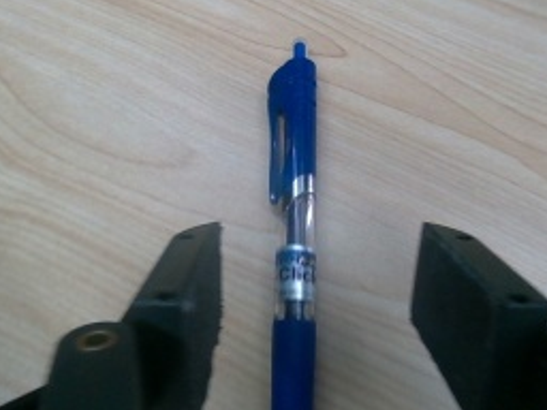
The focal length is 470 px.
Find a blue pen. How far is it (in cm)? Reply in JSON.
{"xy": [291, 88], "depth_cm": 14.9}
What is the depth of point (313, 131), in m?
0.146
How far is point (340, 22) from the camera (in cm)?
16.9
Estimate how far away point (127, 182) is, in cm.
15.0
